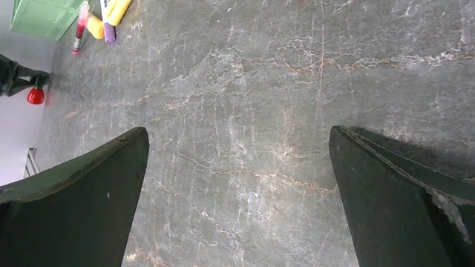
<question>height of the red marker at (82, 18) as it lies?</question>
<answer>About 2.7 cm</answer>
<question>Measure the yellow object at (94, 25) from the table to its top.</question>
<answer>About 1.7 cm</answer>
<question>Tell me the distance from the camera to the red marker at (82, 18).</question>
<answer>About 46.2 cm</answer>
